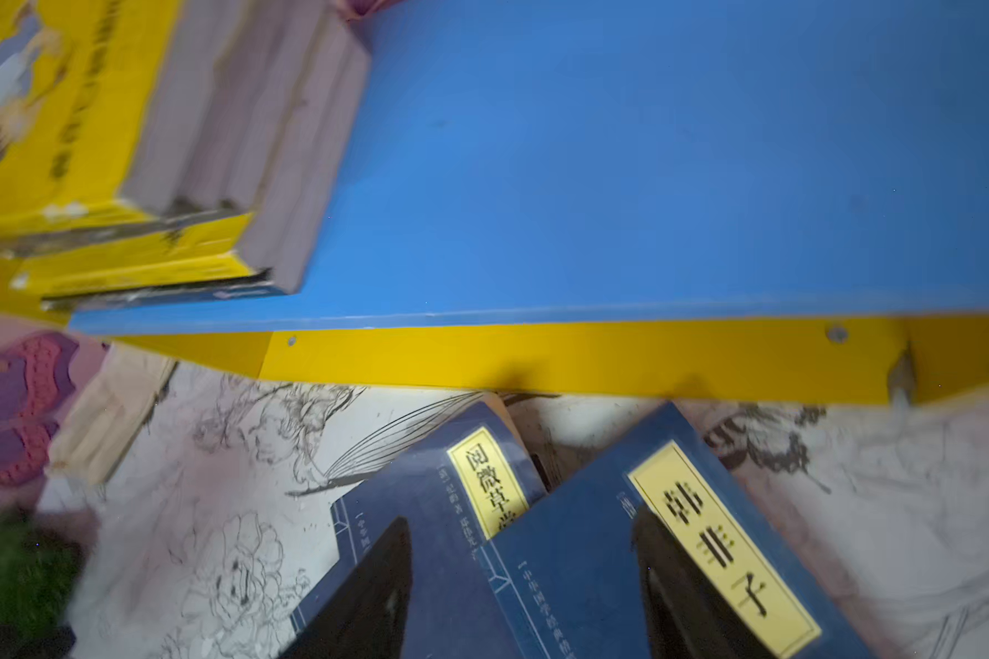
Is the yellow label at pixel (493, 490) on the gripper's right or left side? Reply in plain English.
Left, I think.

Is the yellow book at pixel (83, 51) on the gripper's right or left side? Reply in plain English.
Left, I think.

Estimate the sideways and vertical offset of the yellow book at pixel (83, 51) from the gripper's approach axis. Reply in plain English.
Move the gripper 7.2 in left and 4.4 in up.

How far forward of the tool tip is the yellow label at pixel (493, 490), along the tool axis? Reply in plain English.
Still 3.7 in.

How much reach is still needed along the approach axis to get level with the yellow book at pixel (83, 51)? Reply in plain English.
5.1 in ahead.

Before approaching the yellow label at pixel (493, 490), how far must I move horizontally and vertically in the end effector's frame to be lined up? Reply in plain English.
Move 0.6 in left and 3.7 in down.

